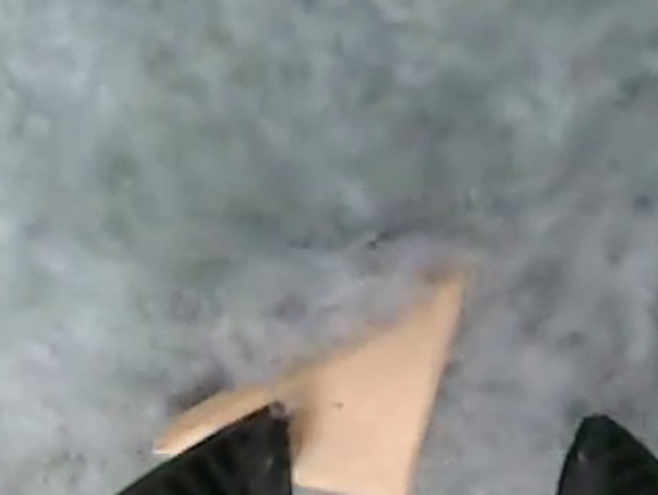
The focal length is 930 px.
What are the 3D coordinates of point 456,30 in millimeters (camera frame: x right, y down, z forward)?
(14, -25, 107)

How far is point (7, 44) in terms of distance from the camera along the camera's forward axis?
0.113m

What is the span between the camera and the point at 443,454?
0.124 m

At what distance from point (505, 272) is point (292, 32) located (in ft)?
0.127

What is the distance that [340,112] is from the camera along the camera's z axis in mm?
111

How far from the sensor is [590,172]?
0.110 metres

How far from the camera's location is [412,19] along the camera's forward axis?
0.350 ft

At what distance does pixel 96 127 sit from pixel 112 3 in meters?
0.015

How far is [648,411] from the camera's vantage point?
119 mm

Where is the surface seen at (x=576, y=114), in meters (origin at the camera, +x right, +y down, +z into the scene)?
(0.029, -0.015, 0.108)

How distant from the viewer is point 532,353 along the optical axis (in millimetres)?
118

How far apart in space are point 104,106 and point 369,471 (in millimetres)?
58

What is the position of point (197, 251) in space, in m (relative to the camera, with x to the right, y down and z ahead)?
(-0.017, 0.001, 0.118)

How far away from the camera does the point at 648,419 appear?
120 mm

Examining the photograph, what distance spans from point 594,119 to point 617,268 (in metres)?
0.019

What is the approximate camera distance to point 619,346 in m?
0.117

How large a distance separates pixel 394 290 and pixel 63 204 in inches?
1.68
